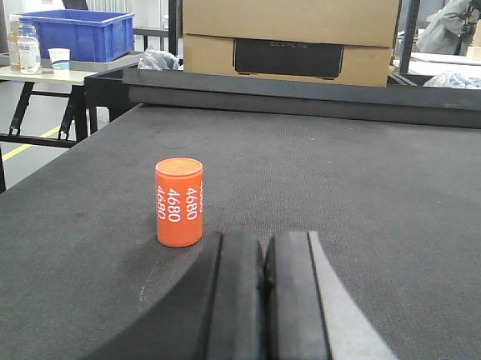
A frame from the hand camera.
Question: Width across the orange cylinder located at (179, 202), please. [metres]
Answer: 0.044 metres

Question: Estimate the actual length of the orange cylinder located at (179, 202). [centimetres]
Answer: 9.0 centimetres

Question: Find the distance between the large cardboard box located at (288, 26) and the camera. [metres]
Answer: 0.900 metres

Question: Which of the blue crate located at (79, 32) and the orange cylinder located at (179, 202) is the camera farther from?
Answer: The blue crate

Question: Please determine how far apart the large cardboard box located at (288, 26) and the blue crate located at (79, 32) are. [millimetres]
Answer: 962 millimetres

